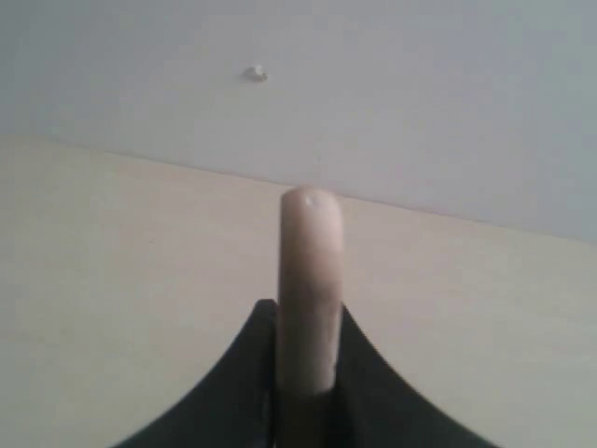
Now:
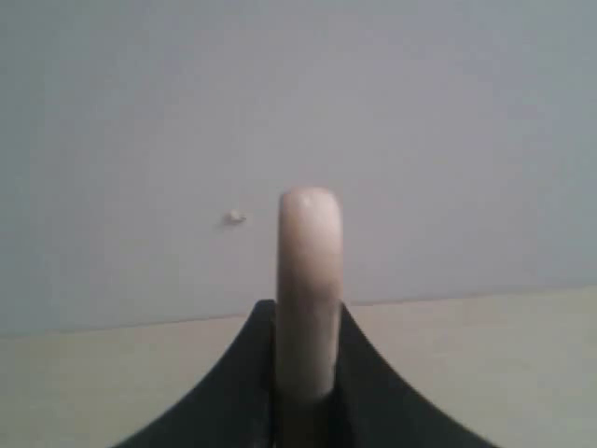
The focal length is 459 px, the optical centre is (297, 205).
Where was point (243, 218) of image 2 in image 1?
[265, 77]
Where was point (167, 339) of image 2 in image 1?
[151, 170]
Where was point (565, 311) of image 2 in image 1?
[511, 242]
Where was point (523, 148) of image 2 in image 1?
[533, 87]
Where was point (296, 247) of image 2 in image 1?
moved
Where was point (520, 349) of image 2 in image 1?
[471, 257]
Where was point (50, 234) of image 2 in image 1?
[62, 24]
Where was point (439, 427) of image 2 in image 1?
on the gripper
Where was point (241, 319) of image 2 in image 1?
[226, 175]
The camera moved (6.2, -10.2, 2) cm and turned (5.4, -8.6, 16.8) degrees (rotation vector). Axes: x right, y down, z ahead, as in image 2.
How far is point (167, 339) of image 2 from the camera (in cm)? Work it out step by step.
In image 1: (151, 170)
Lens distortion: small
Corrected for the turn = (151, 170) rotated by (-5.4, 8.6, -16.8) degrees = (225, 246)
Disparity in y = 246 - 339 = -93 px
Pixels from centre = 246 - 205 = 41 px
Depth = (focal length × move down - pixels from centre × move ahead) / disparity = (459 × (-10.2) - 41 × 2) / (-93) = (-4681.8 - 82) / (-93) = -4763.8 / (-93) = 51.2 cm
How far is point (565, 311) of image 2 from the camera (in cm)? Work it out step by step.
In image 1: (511, 242)
Lens distortion: small
Corrected for the turn = (511, 242) rotated by (-5.4, 8.6, -16.8) degrees = (611, 210)
Disparity in y = 210 - 311 = -101 px
Pixels from centre = 210 - 205 = 5 px
Depth = (focal length × move down - pixels from centre × move ahead) / disparity = (459 × (-10.2) - 5 × 2) / (-101) = (-4681.8 - 10) / (-101) = -4691.8 / (-101) = 46.5 cm
